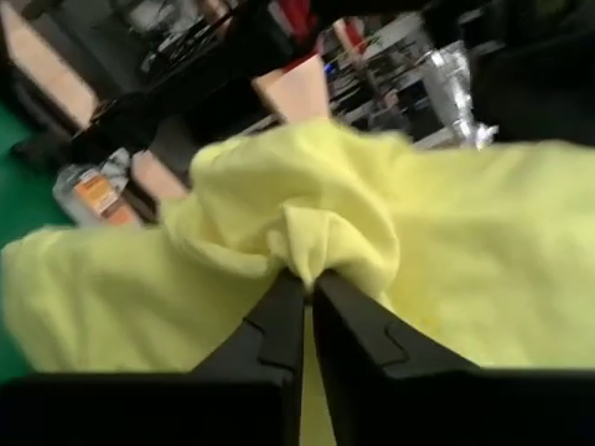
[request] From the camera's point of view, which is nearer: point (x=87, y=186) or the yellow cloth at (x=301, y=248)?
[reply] Pretty sure it's the yellow cloth at (x=301, y=248).
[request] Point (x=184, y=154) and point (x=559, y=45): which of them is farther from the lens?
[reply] I think point (x=184, y=154).
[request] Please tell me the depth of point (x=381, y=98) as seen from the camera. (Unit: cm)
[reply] Around 453.7 cm.
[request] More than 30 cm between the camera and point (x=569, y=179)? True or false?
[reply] False
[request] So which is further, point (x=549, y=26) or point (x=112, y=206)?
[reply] The more distant is point (x=112, y=206).
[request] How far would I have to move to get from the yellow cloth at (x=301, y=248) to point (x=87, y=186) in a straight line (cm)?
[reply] That's roughly 58.7 cm.
